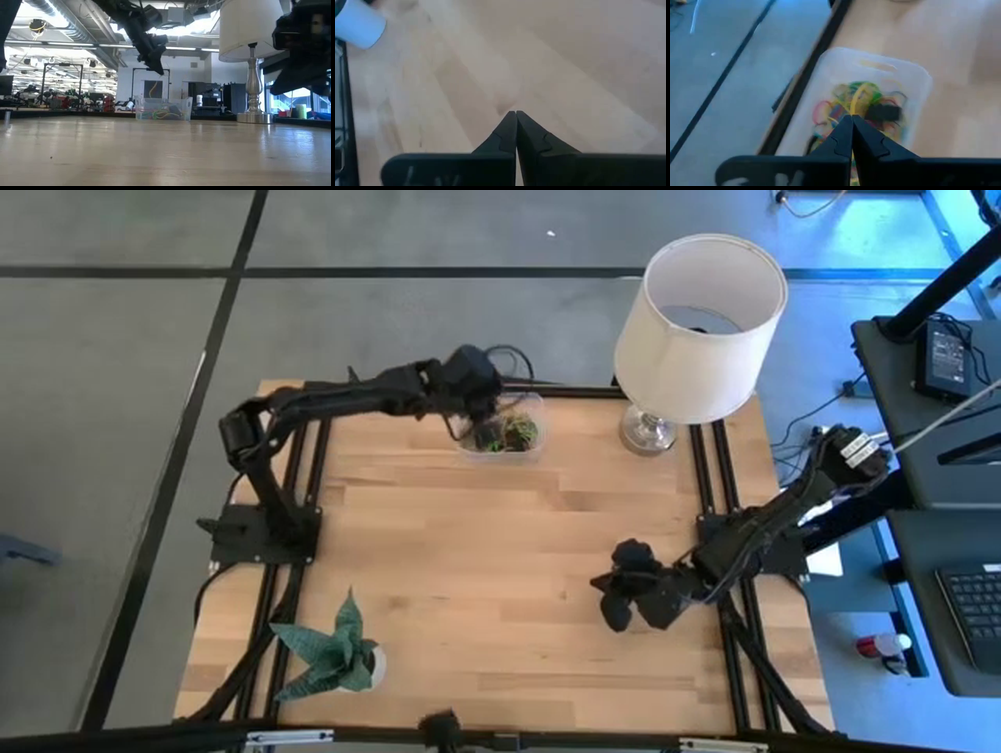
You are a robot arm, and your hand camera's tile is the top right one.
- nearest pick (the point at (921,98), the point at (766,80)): The point at (921,98).
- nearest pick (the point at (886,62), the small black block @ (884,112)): The small black block @ (884,112).
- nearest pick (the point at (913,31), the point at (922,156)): The point at (922,156).
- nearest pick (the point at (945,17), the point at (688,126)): The point at (945,17).
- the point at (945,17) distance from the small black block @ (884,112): 21 cm.
